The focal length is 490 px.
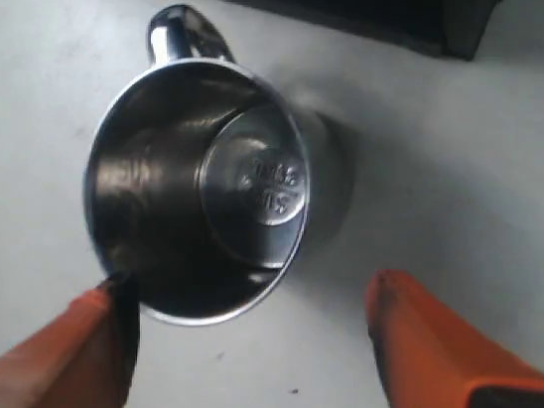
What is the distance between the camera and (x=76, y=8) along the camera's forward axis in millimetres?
267

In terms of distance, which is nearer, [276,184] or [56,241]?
[276,184]

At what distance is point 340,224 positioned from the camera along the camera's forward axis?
0.710 ft

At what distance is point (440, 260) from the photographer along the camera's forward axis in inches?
7.96

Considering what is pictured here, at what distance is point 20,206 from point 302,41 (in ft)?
0.627

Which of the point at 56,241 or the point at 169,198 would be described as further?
the point at 56,241

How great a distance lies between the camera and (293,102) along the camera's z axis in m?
0.219

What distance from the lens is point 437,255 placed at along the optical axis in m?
0.202

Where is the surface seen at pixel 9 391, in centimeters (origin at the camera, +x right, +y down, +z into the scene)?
(-3.5, 2.5, 6.8)

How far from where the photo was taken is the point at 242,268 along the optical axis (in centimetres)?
22.2

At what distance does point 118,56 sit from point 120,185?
0.378ft

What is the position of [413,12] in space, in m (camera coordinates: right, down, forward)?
(0.054, -0.073, 0.185)

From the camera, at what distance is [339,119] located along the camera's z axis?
215 millimetres

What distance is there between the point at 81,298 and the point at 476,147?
15.9 centimetres

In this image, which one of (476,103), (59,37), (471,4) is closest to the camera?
(471,4)

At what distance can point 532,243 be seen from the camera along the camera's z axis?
0.623ft

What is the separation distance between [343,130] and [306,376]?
0.111 m

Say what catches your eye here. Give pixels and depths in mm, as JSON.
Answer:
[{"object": "mug", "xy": [200, 203], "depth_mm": 222}]
